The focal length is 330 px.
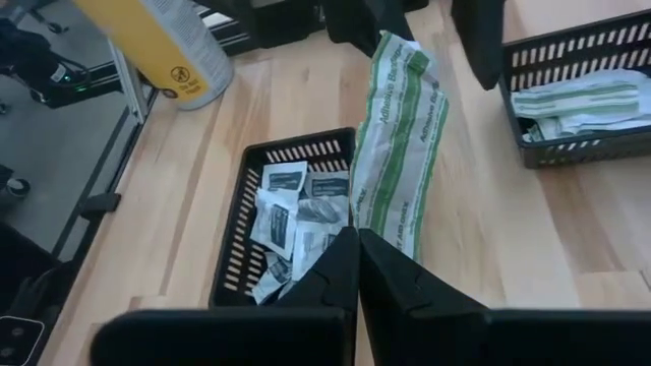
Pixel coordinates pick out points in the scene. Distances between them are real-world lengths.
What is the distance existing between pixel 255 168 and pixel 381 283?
267 mm

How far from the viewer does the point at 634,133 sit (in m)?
0.21

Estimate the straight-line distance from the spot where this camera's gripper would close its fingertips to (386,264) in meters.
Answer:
0.03

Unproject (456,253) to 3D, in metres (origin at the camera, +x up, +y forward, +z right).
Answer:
(-0.054, 0.258, 0.102)

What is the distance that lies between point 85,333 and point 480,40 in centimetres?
43.6

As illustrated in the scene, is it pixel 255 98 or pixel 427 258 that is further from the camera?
pixel 255 98

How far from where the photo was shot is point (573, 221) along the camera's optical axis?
242 millimetres

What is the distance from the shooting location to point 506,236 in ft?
0.83

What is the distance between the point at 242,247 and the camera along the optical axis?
0.29 m

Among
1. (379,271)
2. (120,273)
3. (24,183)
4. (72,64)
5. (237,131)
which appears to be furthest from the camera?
(24,183)

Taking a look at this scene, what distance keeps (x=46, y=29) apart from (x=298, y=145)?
14.653 feet

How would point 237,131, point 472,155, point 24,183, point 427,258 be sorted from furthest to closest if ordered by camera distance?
point 24,183 → point 237,131 → point 472,155 → point 427,258

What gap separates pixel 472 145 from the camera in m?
0.30

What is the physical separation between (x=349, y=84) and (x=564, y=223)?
0.27 metres

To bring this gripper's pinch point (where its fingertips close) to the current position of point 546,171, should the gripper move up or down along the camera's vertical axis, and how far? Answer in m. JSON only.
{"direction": "up", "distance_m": 0.030}

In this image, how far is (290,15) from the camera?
0.634 ft

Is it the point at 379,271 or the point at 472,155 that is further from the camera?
the point at 472,155

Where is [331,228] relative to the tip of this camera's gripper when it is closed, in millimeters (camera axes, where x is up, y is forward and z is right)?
(-18, 171, -7)

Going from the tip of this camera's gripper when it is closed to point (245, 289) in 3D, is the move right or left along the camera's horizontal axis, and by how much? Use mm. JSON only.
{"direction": "left", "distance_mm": 80}

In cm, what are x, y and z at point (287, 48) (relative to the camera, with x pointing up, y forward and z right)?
(20.4, 48.8, -6.0)

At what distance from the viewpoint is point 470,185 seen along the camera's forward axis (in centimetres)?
28.3

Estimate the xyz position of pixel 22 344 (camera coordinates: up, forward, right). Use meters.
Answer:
(-0.160, 0.327, -0.307)

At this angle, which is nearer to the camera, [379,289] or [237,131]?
[379,289]

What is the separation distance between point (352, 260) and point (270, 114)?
14.54 inches

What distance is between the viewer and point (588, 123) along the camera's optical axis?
25.5 cm

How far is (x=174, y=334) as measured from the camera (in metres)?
0.03

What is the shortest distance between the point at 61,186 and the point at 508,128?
2.52 meters
